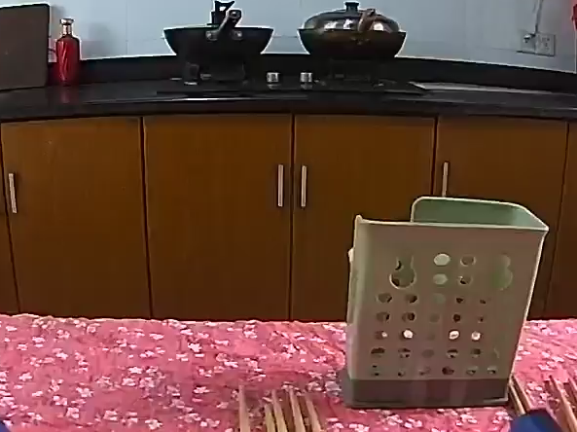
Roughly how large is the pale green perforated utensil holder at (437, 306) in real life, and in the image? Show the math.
Real span ≈ 15.0 cm
Opposite edges: (437, 407), (452, 199)
Span in the image = sqrt((452 - 437)^2 + (407 - 199)^2) = 209 px
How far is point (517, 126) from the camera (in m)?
1.460
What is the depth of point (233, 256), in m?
1.524
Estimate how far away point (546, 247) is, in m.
1.575
